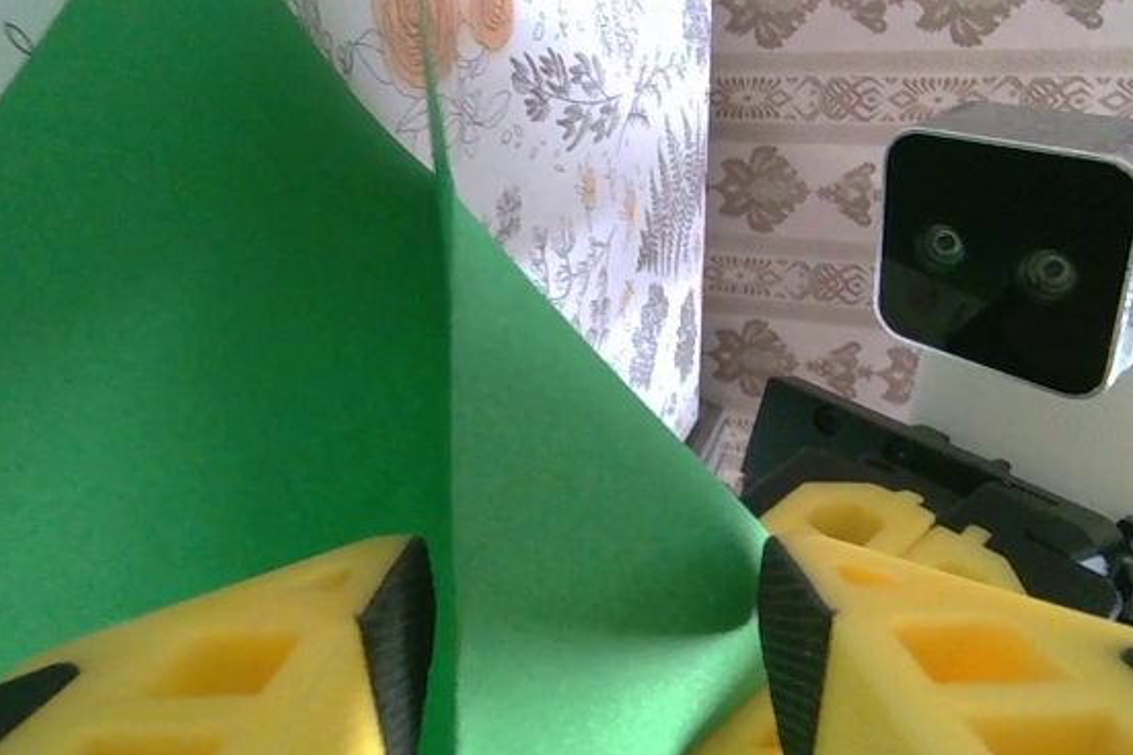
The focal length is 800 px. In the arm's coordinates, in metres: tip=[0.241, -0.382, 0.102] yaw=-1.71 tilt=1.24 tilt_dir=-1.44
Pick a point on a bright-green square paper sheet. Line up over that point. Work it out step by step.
Bright-green square paper sheet: pixel (229, 348)
Spot straight below the gripper: (122, 484)
Offset right in the image ~ 0.022 m
Offset up in the image ~ 0.015 m
Image right, in the arm's axes = (cos(yaw), sin(yaw)) = (cos(-1.71), sin(-1.71)) = (-0.139, -0.990)
Image up, in the arm's axes = (-sin(yaw), cos(yaw)) = (0.990, -0.139)
Move = offset right * image right + offset up * image up = 0.022 * (-0.139, -0.990) + 0.015 * (0.990, -0.139) = (0.012, -0.024) m
Target = tip + move = (0.241, -0.382) + (0.012, -0.024) = (0.253, -0.406) m
Length of the move = sqrt(0.012**2 + (-0.024)**2) = 0.027 m
Lined up before the move (within 0.02 m)? 0.027 >= 0.02, so no
